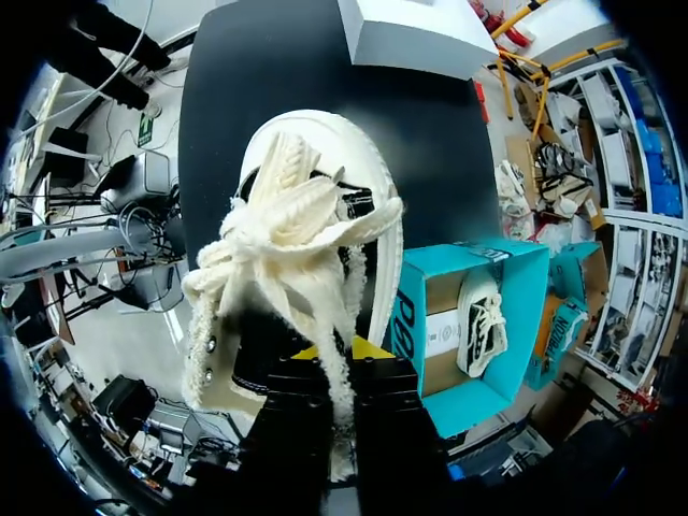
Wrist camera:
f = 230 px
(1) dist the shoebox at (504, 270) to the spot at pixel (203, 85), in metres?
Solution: 0.785 metres
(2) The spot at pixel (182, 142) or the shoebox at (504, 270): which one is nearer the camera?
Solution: the spot at pixel (182, 142)
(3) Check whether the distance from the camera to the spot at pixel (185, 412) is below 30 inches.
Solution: no
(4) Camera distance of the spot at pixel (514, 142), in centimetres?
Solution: 114.4 centimetres
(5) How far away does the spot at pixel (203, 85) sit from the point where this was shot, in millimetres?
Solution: 315 millimetres
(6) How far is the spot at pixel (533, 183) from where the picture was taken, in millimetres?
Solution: 1142 millimetres
